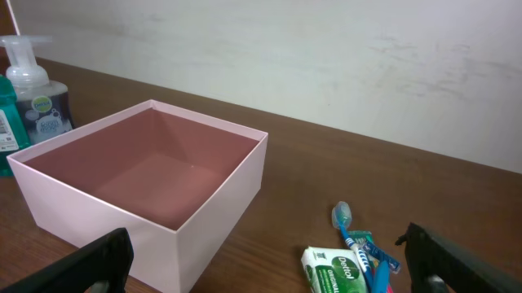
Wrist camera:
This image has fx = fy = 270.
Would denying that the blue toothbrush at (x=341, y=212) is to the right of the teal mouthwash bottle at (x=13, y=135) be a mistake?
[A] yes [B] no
A
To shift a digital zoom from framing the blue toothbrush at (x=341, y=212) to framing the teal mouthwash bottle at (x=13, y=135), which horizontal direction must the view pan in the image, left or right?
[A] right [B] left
B
